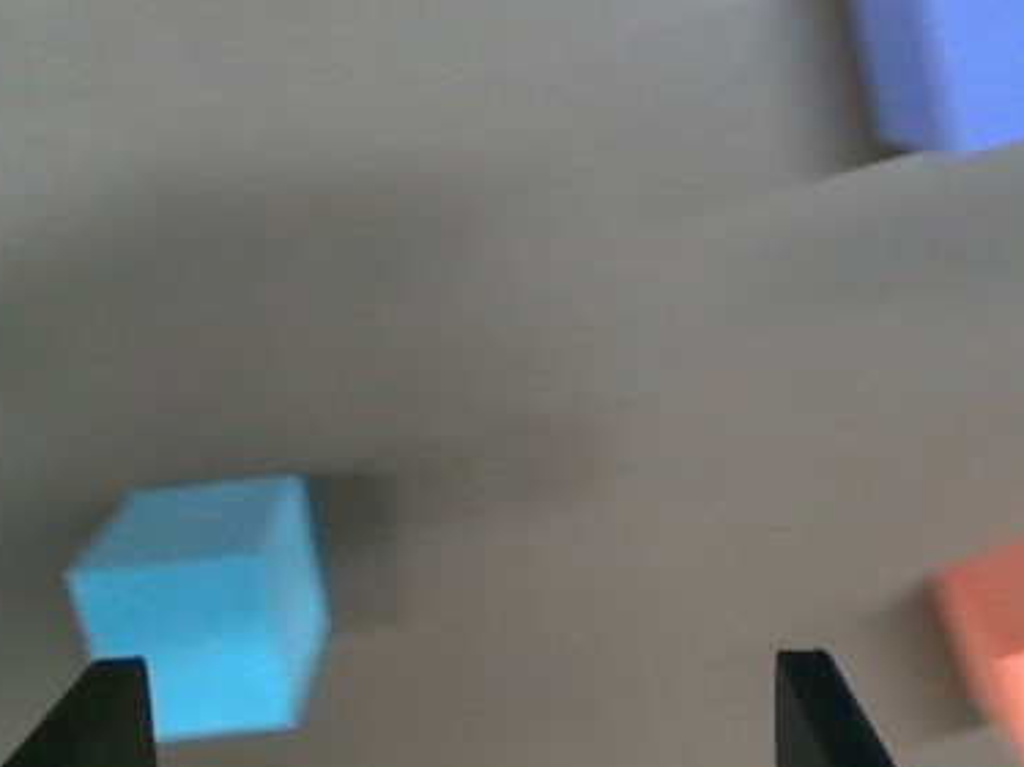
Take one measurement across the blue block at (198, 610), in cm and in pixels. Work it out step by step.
Physical size ~ 8.2 cm
Endpoints: (185, 485), (212, 736)
Apparent size = sqrt((212 - 185)**2 + (736 - 485)**2) = 252 px
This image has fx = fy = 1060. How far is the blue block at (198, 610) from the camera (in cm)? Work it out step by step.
Distance = focal length * physical size / apparent size = 1060 * 8.2 / 252 = 34.5 cm
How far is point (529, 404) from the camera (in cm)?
36.8
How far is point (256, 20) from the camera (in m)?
0.336
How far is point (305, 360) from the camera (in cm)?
36.3
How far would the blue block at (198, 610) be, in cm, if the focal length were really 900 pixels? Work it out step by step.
Distance = focal length * physical size / apparent size = 900 * 8.2 / 252 = 29.3 cm
